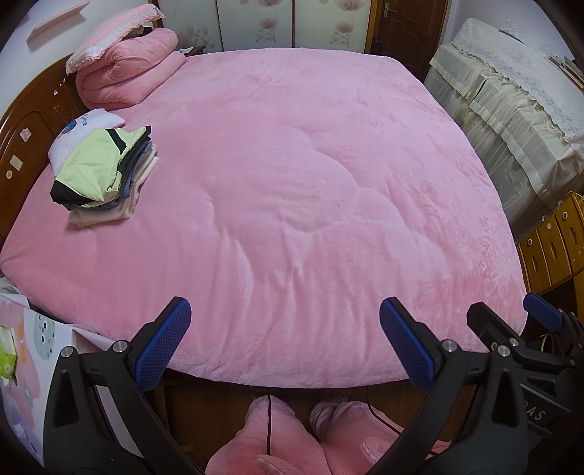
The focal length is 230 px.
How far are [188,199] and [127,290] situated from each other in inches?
10.13

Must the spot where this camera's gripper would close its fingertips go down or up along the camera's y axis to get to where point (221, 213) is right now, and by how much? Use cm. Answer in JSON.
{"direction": "up", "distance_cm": 8.3}

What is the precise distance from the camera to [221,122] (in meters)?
0.65

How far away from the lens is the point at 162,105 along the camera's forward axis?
78.5cm

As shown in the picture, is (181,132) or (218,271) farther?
(181,132)

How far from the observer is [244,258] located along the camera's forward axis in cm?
41.6

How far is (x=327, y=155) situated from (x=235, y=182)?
25.3 cm

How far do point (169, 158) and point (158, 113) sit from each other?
40.2 cm

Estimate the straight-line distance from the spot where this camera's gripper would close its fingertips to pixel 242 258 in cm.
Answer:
29.9

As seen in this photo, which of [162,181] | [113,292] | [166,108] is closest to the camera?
[113,292]

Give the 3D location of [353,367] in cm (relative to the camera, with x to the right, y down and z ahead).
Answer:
(10.8, 22.0, 31.6)

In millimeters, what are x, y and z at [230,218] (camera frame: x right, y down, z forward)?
(-124, -37, 465)

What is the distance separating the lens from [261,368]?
1.049 feet

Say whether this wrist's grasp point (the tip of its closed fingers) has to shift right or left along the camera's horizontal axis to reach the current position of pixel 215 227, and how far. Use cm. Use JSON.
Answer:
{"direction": "left", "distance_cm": 15.6}

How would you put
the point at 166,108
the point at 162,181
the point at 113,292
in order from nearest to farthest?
the point at 113,292, the point at 162,181, the point at 166,108

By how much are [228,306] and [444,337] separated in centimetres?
41.6

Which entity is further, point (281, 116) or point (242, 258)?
point (281, 116)

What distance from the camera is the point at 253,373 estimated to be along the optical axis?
0.32 meters

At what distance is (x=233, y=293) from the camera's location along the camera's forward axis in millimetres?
380

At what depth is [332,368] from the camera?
0.32m

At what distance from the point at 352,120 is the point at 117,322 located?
34.41 inches

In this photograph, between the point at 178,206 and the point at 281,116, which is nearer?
the point at 178,206

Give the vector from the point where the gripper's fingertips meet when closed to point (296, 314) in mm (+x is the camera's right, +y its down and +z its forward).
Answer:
(12, 98, 230)

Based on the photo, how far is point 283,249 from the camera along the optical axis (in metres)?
0.42

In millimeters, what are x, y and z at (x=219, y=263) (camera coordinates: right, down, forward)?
(-134, 53, 411)

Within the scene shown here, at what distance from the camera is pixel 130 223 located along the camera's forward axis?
457 millimetres

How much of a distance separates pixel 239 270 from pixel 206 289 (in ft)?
0.24
